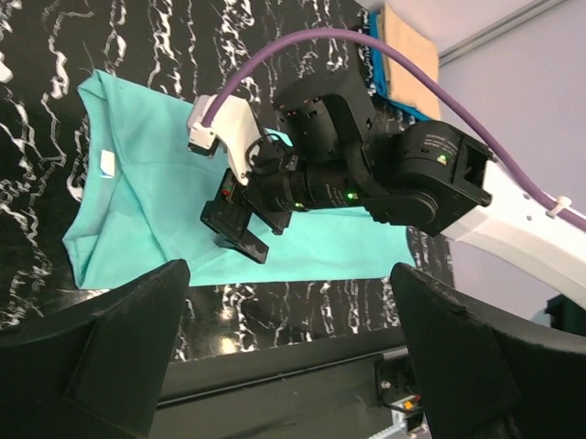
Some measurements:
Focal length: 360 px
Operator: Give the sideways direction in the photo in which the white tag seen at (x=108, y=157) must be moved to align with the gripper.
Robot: right
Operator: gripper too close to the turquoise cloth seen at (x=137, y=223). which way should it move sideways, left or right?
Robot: right
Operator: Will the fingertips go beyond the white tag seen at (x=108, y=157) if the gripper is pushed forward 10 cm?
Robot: no
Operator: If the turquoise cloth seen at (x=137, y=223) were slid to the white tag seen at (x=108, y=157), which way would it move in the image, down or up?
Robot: up
